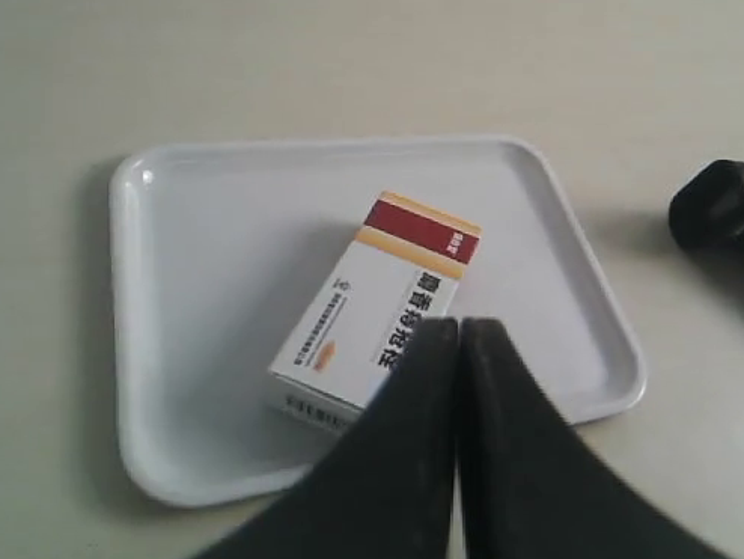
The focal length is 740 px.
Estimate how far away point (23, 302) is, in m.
0.351
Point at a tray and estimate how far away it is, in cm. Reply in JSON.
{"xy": [229, 234], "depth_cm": 40.5}
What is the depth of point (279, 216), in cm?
42.1
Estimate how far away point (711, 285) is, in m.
0.472
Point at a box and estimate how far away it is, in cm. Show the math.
Pixel: (396, 276)
Endpoints: (304, 421), (439, 212)
Size in pixels = sqrt((439 - 304)^2 + (421 - 212)^2) = 249 px
Real size: about 12.6 cm
Distance = focal length * real size / size in pixels = 740 * 12.6 / 249 = 37.4 cm
